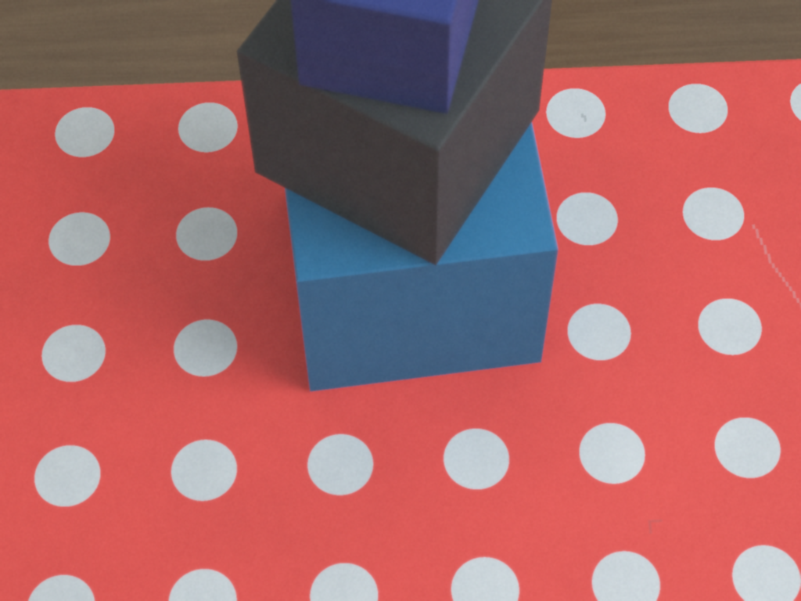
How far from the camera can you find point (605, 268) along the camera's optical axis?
1.400 feet

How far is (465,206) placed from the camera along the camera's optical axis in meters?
0.36

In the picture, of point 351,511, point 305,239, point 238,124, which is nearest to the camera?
point 305,239

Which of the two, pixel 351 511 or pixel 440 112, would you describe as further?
pixel 351 511

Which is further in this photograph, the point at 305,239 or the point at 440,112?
the point at 305,239

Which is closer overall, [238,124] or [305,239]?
[305,239]

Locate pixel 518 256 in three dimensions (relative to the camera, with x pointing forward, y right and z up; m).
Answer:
(0.366, 0.025, 0.009)

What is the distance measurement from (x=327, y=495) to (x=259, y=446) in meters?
0.02

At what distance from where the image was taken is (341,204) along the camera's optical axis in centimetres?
36.5

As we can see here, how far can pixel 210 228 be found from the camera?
43.3 centimetres

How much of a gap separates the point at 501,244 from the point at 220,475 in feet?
0.29

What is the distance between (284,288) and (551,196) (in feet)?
0.23

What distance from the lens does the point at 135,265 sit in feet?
1.40

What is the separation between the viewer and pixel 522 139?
0.38 meters

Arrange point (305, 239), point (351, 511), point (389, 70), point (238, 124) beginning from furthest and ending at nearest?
point (238, 124) > point (351, 511) > point (305, 239) > point (389, 70)

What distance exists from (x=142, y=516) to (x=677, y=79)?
177 millimetres

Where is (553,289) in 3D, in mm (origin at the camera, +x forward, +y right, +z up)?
(424, 37, 3)

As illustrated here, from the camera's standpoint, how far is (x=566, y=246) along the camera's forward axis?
1.410 feet

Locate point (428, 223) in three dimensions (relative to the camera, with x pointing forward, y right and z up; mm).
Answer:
(350, 6, 15)

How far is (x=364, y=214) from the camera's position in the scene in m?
0.36

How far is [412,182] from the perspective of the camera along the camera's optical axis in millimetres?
340

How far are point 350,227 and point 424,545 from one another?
3.02 inches

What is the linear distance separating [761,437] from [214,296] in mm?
134
